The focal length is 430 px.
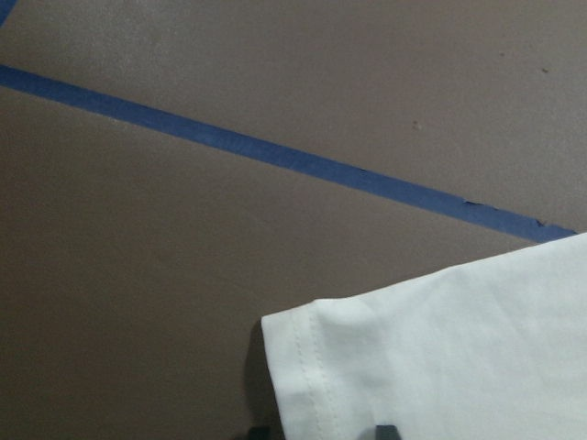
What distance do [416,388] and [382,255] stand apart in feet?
0.17

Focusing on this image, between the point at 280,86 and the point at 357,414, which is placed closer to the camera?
the point at 357,414

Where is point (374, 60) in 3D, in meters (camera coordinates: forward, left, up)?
(0.202, -0.038, 0.076)

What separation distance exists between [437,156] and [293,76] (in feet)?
0.25

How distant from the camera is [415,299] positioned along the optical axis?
0.550 ft

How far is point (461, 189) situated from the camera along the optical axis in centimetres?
18.3

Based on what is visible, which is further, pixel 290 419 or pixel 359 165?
pixel 359 165

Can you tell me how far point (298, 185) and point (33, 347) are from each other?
0.12m

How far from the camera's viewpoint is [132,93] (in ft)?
0.64

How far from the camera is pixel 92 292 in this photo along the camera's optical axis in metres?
0.17

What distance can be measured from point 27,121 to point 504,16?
0.760 ft

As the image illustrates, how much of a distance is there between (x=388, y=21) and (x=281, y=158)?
0.09 m

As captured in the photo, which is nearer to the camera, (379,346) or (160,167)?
(379,346)

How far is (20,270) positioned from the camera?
0.556ft

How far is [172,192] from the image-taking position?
0.592 ft

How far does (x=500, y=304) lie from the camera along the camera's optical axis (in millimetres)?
168

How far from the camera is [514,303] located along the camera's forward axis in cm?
16.8

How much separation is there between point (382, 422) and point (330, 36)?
6.71 inches

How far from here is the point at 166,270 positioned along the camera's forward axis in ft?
0.56

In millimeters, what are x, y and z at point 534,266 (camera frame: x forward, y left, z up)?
(173, -98, -18)

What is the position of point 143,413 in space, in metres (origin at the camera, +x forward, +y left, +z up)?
(0.155, 0.055, -0.070)
